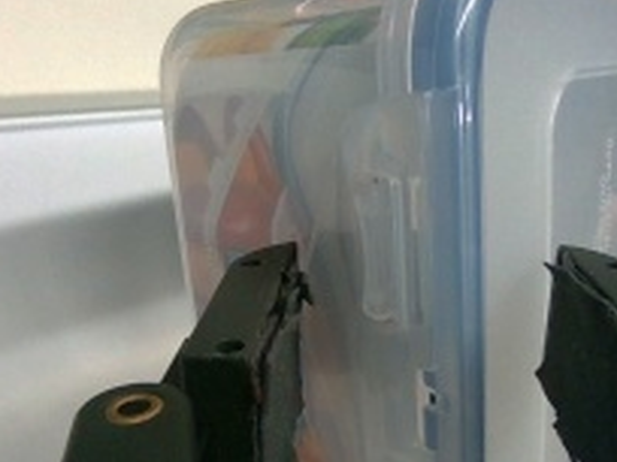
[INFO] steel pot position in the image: Not in frame.
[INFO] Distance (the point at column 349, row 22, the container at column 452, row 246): 4.5 centimeters.
